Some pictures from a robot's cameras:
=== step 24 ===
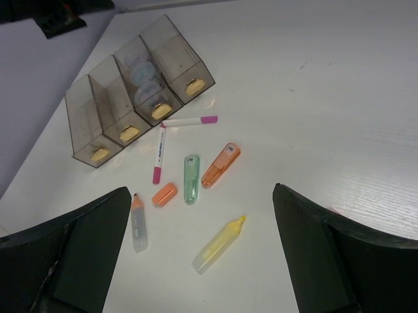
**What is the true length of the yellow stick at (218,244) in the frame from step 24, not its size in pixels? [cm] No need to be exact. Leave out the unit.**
11

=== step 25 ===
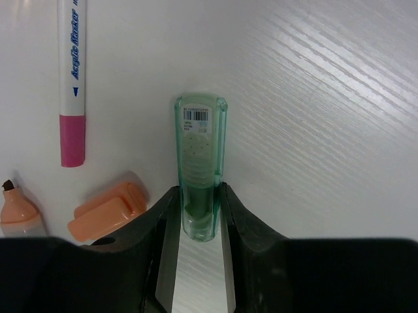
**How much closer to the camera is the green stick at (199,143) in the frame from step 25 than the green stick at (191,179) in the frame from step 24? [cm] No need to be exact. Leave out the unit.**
30

